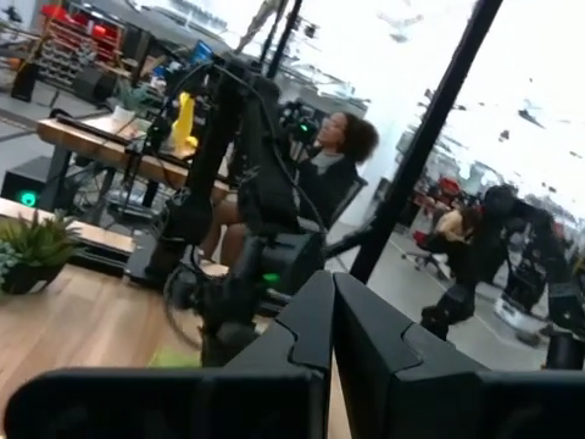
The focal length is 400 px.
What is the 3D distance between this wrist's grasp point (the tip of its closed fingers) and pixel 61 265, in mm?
575

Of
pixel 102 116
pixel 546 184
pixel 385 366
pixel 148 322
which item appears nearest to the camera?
pixel 385 366

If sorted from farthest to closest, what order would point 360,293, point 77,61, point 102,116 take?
point 77,61
point 102,116
point 360,293

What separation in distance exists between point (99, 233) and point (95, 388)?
33.82 inches

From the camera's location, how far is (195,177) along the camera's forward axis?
2.289 feet

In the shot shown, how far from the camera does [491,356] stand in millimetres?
3663

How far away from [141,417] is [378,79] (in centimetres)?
518.8

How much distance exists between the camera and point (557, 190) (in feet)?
13.786

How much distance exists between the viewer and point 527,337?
4.283 meters

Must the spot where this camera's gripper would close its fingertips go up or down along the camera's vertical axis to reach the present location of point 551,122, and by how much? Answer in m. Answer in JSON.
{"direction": "up", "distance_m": 1.042}

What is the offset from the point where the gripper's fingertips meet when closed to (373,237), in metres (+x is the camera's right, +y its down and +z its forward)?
(0.147, 0.015, 0.664)

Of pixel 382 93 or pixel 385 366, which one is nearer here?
pixel 385 366

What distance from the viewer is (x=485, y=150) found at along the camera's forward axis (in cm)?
444.7

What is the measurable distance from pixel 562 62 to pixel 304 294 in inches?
186.54

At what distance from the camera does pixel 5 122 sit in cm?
425.6

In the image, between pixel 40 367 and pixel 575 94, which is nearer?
pixel 40 367

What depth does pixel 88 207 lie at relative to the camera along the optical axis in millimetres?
2433

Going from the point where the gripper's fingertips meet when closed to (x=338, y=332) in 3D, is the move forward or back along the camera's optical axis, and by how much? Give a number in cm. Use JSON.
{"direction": "back", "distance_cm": 2.0}

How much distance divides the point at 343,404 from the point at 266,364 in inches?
24.65

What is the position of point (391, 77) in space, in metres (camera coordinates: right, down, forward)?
(1.211, -1.724, 4.771)

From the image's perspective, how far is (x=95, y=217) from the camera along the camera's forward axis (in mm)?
2468

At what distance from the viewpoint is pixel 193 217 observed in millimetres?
707

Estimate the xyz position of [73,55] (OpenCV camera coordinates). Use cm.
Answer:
(-261.8, -196.4, 477.5)

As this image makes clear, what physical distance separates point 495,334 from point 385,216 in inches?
171.11

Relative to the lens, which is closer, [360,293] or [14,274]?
[360,293]

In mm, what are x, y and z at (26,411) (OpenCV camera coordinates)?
(-24, 17, 36)

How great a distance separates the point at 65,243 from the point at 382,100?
4743 mm
